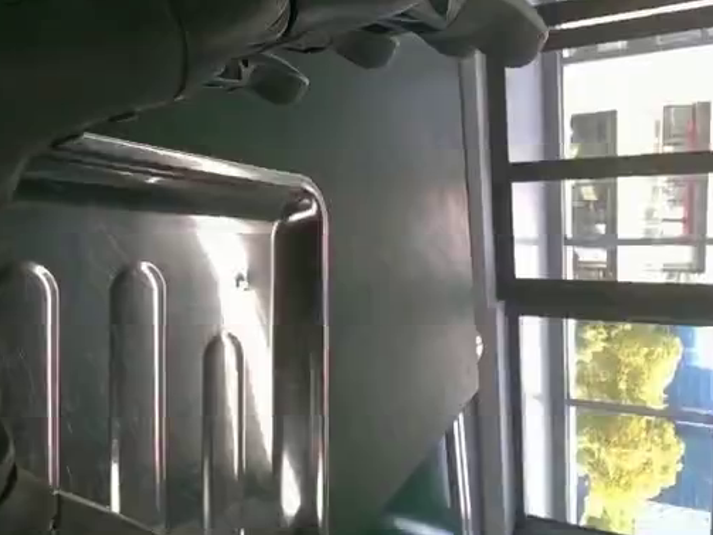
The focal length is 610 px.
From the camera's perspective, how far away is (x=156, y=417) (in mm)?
196

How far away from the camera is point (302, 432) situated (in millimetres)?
251

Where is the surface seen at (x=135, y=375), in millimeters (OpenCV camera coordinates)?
(-69, 34, 189)

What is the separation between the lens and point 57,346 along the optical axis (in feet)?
0.55

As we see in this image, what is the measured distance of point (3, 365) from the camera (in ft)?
0.50

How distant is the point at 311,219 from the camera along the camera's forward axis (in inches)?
10.09

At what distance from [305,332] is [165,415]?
0.07 metres

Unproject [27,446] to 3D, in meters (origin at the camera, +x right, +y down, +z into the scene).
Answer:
(-0.087, 0.047, 0.158)

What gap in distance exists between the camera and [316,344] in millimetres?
254

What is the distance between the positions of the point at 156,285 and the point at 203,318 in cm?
2.5

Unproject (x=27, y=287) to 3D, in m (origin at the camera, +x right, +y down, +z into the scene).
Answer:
(-0.087, 0.005, 0.159)

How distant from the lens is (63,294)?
16.8 centimetres

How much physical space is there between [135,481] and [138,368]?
0.117ft

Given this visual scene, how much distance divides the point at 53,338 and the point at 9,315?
14mm

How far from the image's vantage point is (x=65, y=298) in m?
0.17

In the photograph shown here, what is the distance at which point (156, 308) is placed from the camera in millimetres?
196

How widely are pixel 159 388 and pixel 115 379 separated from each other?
18mm
